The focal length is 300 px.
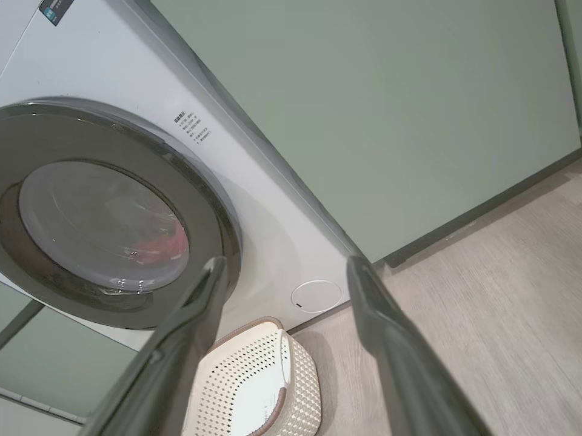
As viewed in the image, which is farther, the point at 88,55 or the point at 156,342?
the point at 88,55

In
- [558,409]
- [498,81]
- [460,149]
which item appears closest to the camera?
[558,409]

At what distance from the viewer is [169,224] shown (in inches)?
24.97

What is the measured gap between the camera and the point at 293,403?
0.490 meters

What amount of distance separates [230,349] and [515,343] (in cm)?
57.3

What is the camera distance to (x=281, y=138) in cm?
48.0

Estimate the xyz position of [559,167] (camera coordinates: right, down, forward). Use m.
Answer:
(0.511, -0.097, 0.564)

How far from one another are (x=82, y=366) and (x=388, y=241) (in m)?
0.947

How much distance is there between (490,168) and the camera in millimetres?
532

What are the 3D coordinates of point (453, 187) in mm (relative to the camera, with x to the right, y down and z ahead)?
(296, -55, 548)

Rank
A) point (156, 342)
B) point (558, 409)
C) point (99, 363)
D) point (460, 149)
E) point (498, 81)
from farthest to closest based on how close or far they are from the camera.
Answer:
point (99, 363) → point (460, 149) → point (498, 81) → point (558, 409) → point (156, 342)

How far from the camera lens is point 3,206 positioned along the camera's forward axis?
489 millimetres

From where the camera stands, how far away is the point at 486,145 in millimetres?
507

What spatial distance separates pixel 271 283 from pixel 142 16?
1.629 feet

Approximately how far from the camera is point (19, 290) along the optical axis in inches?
25.15

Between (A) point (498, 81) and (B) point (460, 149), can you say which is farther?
(B) point (460, 149)

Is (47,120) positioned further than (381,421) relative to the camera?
No

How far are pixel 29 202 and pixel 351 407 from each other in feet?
2.327

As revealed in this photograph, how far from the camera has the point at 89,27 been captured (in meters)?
0.373

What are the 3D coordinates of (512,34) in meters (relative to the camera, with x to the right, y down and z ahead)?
(0.306, -0.255, 0.420)

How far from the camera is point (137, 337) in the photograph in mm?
739

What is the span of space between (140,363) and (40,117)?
46.7 cm

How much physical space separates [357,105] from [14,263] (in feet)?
2.232
